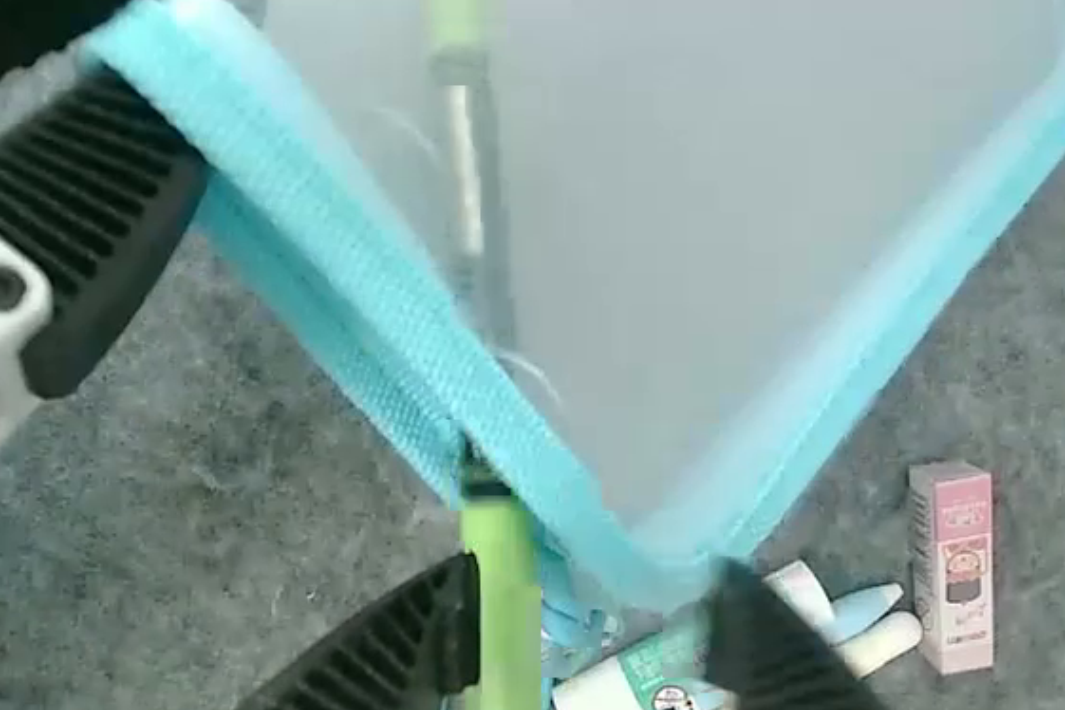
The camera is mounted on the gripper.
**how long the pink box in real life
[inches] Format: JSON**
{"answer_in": 2.4}

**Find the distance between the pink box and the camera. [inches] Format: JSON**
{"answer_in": 9.5}

